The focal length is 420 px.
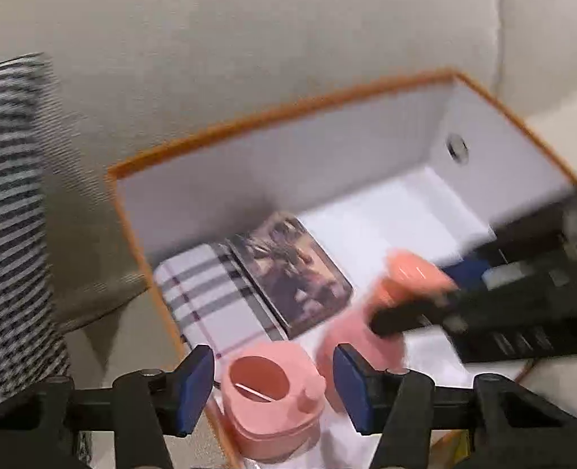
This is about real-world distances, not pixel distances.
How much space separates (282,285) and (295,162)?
0.300ft

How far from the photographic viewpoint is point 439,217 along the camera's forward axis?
37.8cm

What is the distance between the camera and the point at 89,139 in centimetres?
23.3

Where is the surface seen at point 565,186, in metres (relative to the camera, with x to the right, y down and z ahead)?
(0.213, -0.039, 0.267)

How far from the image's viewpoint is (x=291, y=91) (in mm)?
293

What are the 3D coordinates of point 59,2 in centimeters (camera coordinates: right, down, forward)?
(-12.7, -13.2, 18.1)

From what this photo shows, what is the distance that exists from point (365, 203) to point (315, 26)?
0.169 m

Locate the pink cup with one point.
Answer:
(271, 400)

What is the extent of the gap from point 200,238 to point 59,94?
149 mm

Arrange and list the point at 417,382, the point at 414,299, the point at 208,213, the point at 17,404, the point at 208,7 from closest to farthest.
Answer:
the point at 17,404 < the point at 417,382 < the point at 414,299 < the point at 208,7 < the point at 208,213

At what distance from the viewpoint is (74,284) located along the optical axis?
0.278 metres

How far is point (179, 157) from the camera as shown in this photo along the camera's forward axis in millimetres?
254

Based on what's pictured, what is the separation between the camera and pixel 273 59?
0.894 feet

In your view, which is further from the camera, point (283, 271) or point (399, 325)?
point (283, 271)

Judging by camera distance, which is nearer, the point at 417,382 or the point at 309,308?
the point at 417,382

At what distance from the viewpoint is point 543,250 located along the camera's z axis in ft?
0.593

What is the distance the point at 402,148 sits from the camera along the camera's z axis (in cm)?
36.0

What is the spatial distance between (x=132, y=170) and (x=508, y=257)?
0.726 feet
